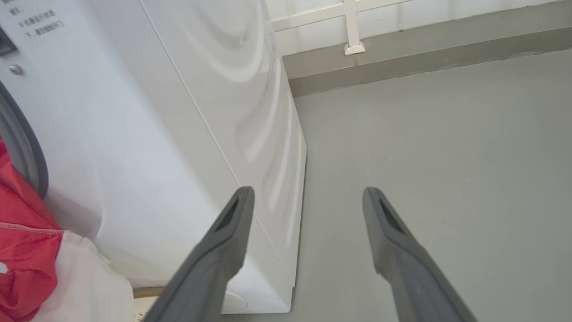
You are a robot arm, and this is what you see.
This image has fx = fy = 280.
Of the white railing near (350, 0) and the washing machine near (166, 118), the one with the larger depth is the white railing.
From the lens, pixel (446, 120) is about 66.7cm away.
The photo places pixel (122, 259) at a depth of 34.9cm.
